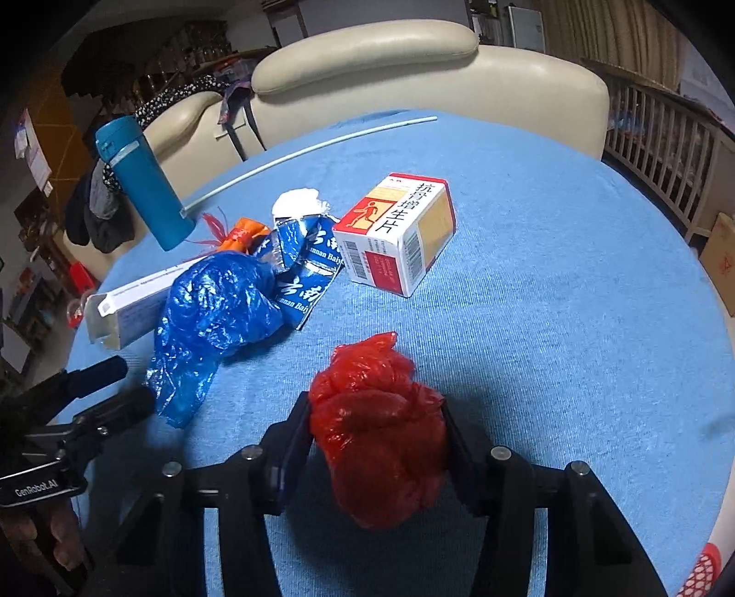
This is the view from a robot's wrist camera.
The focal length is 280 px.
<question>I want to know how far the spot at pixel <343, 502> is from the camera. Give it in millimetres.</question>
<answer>76 mm</answer>
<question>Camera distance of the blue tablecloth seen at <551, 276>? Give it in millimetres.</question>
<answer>166 mm</answer>
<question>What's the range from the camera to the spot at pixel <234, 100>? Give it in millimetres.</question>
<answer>474 mm</answer>
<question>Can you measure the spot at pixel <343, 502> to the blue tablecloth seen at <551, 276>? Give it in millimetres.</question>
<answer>184 mm</answer>
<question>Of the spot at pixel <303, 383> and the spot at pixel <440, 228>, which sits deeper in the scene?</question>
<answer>the spot at pixel <440, 228></answer>
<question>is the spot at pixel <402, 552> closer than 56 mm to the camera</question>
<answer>no</answer>
